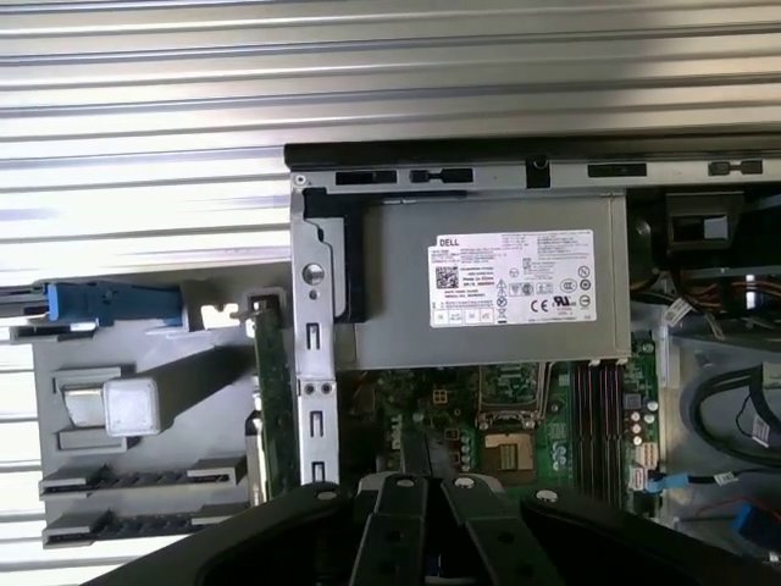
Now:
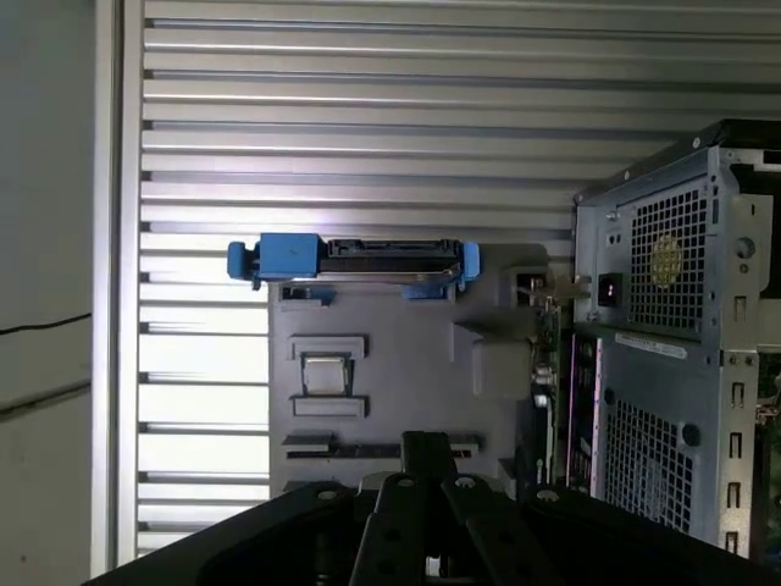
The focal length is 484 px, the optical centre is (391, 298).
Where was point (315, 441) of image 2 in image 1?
[75, 474]
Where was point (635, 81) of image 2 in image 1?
[385, 90]
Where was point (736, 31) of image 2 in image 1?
[484, 34]
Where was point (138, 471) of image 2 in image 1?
out of view
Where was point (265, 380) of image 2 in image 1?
[37, 415]
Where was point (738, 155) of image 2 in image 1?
[310, 179]
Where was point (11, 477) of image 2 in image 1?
out of view
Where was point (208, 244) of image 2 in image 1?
out of view
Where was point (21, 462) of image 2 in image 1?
out of view
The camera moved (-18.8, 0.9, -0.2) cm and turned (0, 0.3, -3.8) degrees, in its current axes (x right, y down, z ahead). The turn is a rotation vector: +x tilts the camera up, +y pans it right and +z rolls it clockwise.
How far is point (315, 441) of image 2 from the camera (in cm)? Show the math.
Match in image 1: (75, 474)
Lens distortion: small
Without the rotation = (75, 474) rotated by (0, -0.3, 3.8) degrees = (60, 453)
Parallax in x = 60 - 315 = -255 px
Pixels from centre = 60 - 391 = -331 px
Depth = (focal length × move right - pixels from centre × move ahead) / parallax = (484 × (-18.8) - (-331) × (-0.2)) / (-255) = (-9099.2 - 66.2) / (-255) = -9165.4 / (-255) = 35.9 cm
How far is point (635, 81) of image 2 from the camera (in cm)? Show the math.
Match in image 1: (385, 90)
Lens distortion: small
Without the rotation = (385, 90) rotated by (0, -0.3, 3.8) degrees = (396, 90)
Parallax in x = 396 - 635 = -239 px
Pixels from centre = 396 - 391 = 5 px
Depth = (focal length × move right - pixels from centre × move ahead) / parallax = (484 × (-18.8) - 5 × (-0.2)) / (-239) = (-9099.2 - (-1)) / (-239) = -9098.2 / (-239) = 38.1 cm
